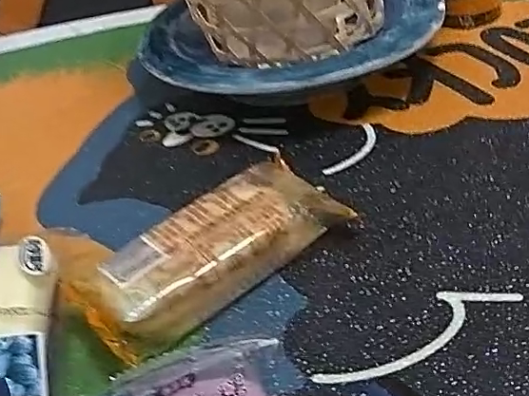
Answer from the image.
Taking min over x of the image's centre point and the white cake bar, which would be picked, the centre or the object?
The object.
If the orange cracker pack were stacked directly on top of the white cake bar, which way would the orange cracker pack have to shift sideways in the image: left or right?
Left.
